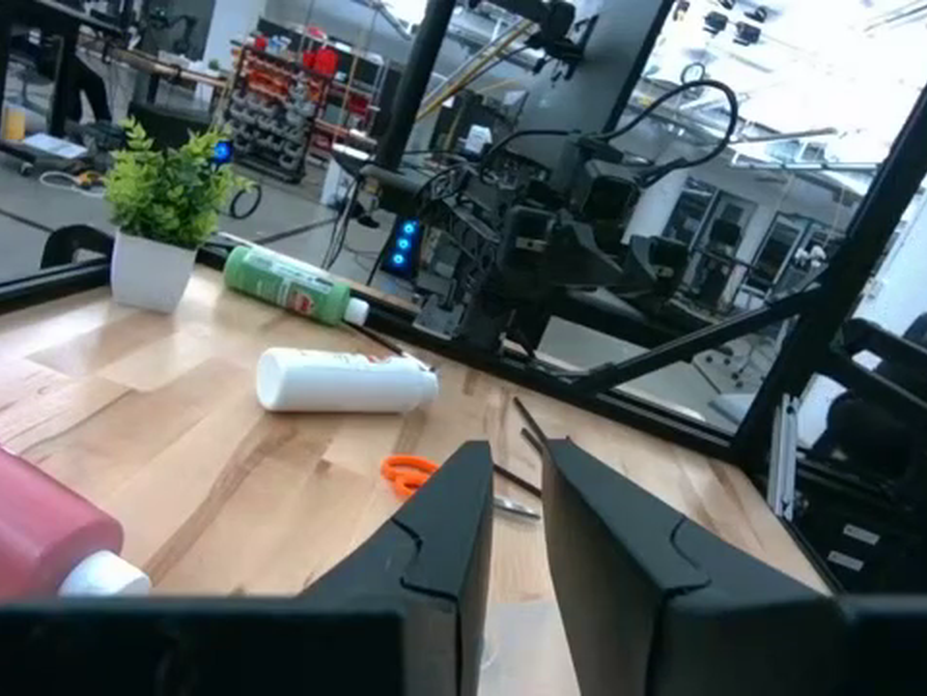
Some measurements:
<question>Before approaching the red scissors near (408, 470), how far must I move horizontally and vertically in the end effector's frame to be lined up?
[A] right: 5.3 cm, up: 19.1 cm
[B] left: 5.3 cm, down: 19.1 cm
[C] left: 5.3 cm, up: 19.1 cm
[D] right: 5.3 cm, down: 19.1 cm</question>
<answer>[B] left: 5.3 cm, down: 19.1 cm</answer>
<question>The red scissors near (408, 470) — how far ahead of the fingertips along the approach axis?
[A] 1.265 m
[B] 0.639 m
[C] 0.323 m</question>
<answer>[C] 0.323 m</answer>
